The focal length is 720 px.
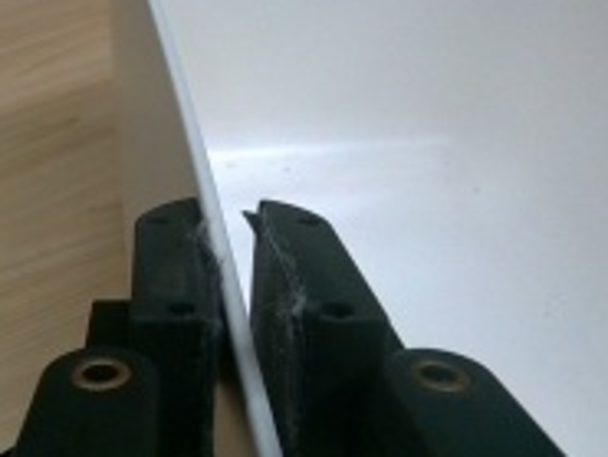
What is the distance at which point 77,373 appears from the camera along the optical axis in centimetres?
7.0

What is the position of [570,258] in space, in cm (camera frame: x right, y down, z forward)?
(10.0, 1.2, 30.1)

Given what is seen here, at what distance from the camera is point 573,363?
0.28 m

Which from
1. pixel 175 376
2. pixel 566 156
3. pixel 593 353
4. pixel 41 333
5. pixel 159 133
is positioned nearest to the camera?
pixel 175 376

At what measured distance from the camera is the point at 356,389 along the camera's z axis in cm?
8.1

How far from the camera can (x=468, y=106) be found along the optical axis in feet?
1.08

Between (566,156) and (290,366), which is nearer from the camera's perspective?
(290,366)

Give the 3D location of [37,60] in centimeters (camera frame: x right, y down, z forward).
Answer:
(-13.9, -8.8, 35.6)

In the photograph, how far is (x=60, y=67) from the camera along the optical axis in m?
0.35

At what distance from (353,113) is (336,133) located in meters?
0.01

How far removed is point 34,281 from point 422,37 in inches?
7.37

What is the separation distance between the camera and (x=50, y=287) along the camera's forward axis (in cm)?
25.7

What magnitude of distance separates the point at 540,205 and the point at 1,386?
0.726 ft

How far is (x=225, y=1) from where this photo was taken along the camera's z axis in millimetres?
283

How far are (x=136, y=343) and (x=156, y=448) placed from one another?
1.8 cm

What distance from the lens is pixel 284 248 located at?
3.67 inches

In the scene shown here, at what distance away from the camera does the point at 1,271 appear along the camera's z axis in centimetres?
25.8

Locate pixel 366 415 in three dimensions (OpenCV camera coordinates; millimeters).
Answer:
(6, 20, 78)

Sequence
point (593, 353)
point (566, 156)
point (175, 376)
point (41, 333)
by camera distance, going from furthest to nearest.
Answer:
point (566, 156) → point (593, 353) → point (41, 333) → point (175, 376)

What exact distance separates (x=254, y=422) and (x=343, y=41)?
0.813 ft

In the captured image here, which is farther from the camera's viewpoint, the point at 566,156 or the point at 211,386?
the point at 566,156

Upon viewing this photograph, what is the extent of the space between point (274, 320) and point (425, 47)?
0.824 ft

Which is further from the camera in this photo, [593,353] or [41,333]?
[593,353]
